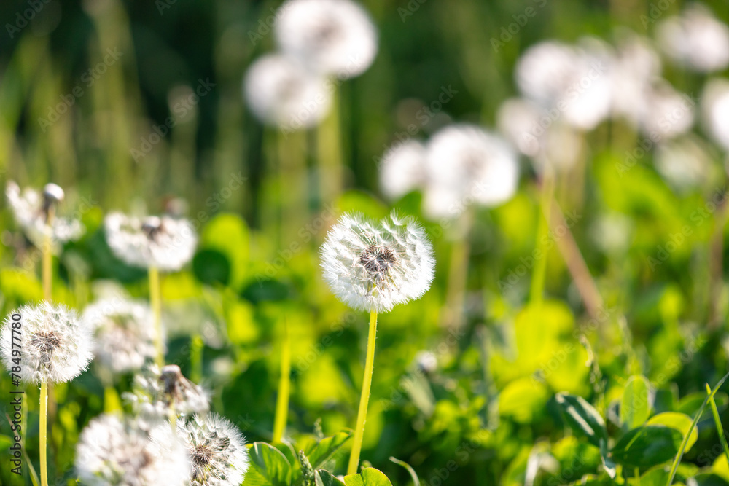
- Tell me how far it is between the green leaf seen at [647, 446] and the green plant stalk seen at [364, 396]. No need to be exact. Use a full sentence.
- The 3D distance between the green leaf seen at [647, 446] and the green plant stalk seen at [364, 396] comes to 130 mm.
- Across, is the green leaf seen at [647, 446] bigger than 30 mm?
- Nope.
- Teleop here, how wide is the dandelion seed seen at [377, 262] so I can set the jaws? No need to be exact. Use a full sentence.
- The dandelion seed seen at [377, 262] measures 45 mm across.
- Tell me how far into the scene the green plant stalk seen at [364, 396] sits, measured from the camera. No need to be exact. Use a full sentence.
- The image puts the green plant stalk seen at [364, 396] at a depth of 386 mm.
